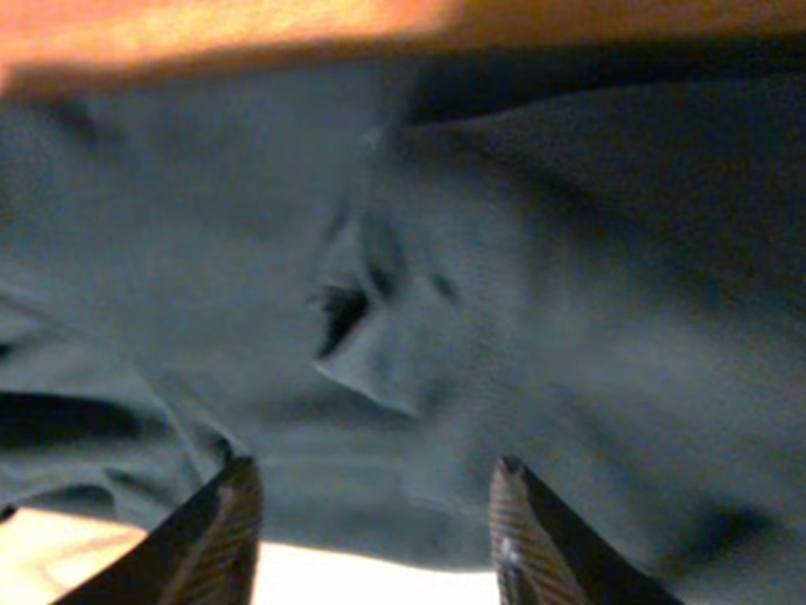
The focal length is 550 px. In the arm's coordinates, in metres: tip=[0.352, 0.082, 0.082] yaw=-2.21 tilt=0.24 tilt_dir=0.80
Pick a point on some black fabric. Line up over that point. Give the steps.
Black fabric: pixel (373, 274)
Where the gripper would land: (436, 328)
Offset right in the image ≈ -0.020 m
Offset up in the image ≈ 0.014 m
Image right, in the arm's axes = (cos(yaw), sin(yaw)) = (cos(-2.21), sin(-2.21)) = (-0.597, -0.803)
Image up, in the arm's axes = (-sin(yaw), cos(yaw)) = (0.803, -0.597)
Move = offset right × image right + offset up × image up = -0.020 × (-0.597, -0.803) + 0.014 × (0.803, -0.597) = (0.023, 0.008) m
Target = tip + move = (0.352, 0.082) + (0.023, 0.008) = (0.375, 0.090) m
Length of the move = √(0.023² + 0.008²) = 0.024 m
Lined up before moving (within 0.02 m)? 0.024 ≥ 0.02, so no
